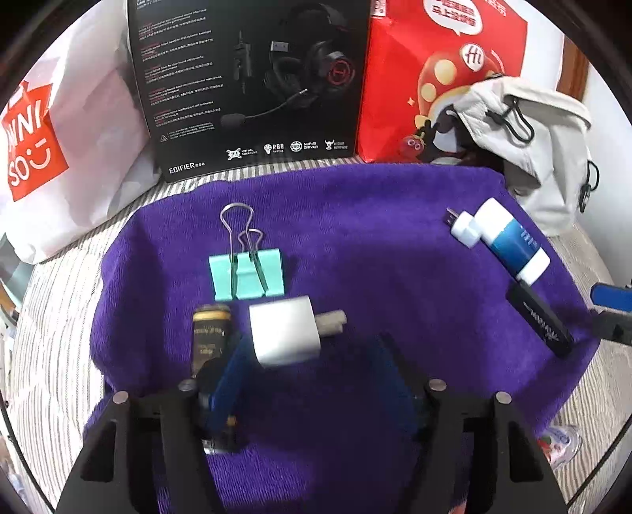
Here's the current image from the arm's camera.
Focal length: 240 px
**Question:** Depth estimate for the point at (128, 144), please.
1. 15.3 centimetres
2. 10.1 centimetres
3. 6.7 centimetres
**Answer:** 1.

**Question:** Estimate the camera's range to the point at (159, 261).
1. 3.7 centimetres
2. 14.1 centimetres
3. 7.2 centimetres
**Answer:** 2.

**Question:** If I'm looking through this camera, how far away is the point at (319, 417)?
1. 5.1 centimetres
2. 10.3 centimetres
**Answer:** 2.

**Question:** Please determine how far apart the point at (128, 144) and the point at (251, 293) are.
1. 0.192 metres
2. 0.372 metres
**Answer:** 1.

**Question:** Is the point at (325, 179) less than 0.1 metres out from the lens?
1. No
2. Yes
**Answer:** 1.

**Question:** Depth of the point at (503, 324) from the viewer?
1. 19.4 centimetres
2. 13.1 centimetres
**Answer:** 2.

